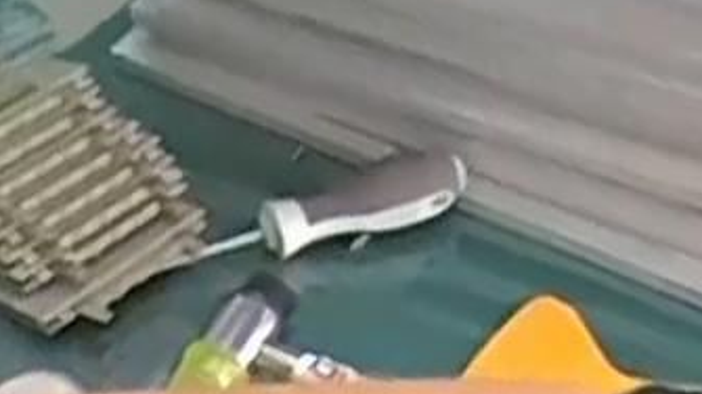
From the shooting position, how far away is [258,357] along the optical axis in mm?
624

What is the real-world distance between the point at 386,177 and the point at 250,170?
0.217ft

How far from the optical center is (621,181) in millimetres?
677

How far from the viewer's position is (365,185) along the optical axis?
2.427 ft

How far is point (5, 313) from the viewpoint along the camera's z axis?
2.088 ft

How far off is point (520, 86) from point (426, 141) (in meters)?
0.062

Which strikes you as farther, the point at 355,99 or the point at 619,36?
the point at 355,99

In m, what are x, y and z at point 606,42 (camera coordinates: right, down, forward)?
(0.098, -0.059, 0.637)

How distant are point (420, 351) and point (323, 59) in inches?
5.30

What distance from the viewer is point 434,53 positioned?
67.4cm

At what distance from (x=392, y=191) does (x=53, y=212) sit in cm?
16.0

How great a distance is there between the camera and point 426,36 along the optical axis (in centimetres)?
67.0

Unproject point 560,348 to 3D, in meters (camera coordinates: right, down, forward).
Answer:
(0.082, 0.059, 0.644)

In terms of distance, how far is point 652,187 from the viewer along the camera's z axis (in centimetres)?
67.2

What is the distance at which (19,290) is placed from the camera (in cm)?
64.1

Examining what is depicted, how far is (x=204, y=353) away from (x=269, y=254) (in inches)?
3.09

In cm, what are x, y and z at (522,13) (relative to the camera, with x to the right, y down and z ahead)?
(6.6, -7.0, 64.2)

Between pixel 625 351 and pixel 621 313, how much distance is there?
32 millimetres

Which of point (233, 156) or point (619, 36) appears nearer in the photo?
point (619, 36)

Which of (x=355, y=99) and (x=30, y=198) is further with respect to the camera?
(x=355, y=99)

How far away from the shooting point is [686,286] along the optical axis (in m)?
0.679
